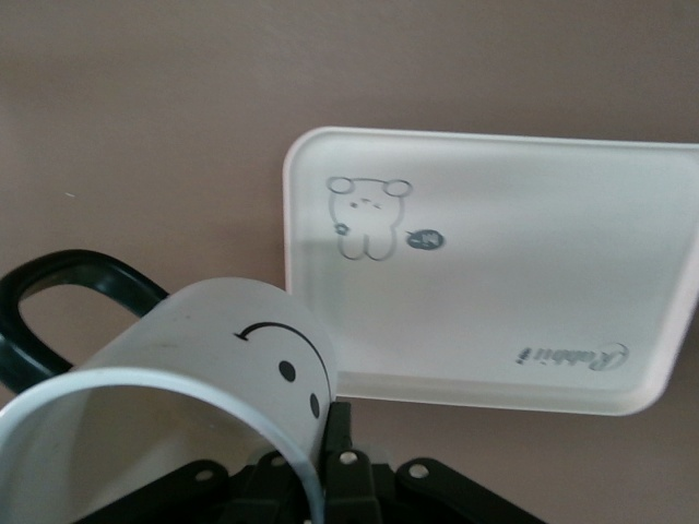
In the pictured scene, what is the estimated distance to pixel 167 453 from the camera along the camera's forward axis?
169 mm

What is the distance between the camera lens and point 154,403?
17.1 cm

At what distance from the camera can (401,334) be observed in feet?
1.13

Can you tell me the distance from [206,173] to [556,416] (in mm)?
354

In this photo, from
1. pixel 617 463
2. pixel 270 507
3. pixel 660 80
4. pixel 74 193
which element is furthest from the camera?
pixel 617 463

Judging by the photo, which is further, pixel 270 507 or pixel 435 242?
pixel 435 242

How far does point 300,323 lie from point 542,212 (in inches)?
8.81

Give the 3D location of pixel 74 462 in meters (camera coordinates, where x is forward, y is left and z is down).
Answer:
(0.139, 0.092, 0.065)

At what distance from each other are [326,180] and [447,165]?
8.5 centimetres

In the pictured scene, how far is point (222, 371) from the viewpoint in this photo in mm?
106

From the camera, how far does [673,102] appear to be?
0.895 feet

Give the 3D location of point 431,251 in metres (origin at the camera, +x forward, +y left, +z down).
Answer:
(0.318, -0.059, -0.011)

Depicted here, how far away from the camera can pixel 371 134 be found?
0.29 metres

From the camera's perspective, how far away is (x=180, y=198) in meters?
0.32

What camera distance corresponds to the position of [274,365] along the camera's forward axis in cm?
12.2

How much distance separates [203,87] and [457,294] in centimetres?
23.6

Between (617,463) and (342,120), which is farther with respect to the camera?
(617,463)

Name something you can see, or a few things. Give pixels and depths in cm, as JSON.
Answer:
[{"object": "black handle", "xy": [67, 295], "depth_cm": 35.1}, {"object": "tray", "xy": [524, 273], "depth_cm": 32.1}, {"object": "cup", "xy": [196, 371], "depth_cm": 10.2}]
